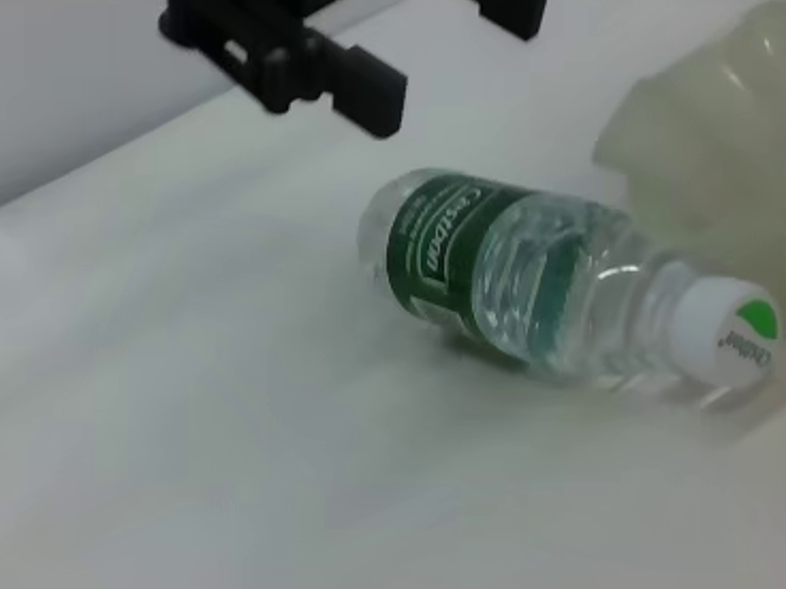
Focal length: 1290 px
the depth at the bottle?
16.7 inches.
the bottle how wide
2.3 inches.
